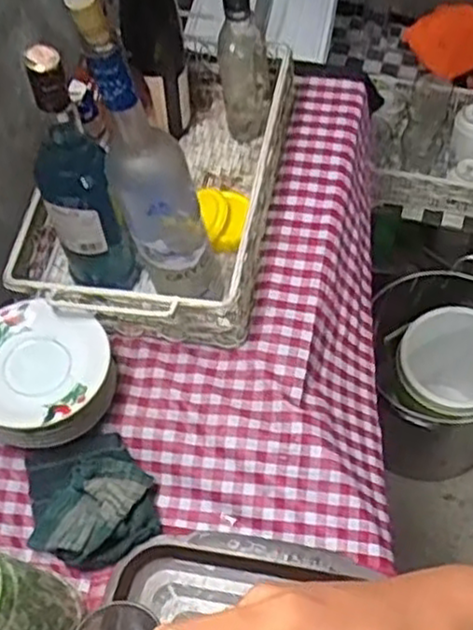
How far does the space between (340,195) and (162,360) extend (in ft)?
1.038

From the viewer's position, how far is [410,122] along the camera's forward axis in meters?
1.361

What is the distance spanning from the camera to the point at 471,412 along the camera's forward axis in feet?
4.219

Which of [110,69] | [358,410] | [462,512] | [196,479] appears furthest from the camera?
[462,512]

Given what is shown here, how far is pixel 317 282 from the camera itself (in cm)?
87.3

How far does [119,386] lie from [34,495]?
5.73 inches

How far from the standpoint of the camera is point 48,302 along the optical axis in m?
0.798

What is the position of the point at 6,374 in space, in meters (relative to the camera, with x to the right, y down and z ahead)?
(-0.232, 0.063, 0.766)

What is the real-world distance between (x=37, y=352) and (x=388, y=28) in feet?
3.830

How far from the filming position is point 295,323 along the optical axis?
84.3 centimetres

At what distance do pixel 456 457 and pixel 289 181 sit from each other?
83.6 centimetres

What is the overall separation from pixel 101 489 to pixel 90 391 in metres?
0.102

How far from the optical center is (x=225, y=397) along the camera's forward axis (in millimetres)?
803

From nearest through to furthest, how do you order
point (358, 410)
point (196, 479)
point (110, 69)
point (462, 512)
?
point (110, 69), point (196, 479), point (358, 410), point (462, 512)

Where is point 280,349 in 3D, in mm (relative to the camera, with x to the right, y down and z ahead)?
(50, 39, 822)

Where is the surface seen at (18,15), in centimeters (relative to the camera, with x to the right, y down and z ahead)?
(-23.1, -31.7, 86.8)

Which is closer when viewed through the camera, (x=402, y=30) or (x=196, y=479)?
(x=196, y=479)

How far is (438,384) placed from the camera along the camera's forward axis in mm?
1570

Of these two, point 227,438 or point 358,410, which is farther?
point 358,410

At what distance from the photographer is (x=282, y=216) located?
36.77 inches

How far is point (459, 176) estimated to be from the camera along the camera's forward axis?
4.352ft

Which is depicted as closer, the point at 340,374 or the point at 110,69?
the point at 110,69

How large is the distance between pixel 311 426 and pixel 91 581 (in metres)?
0.277
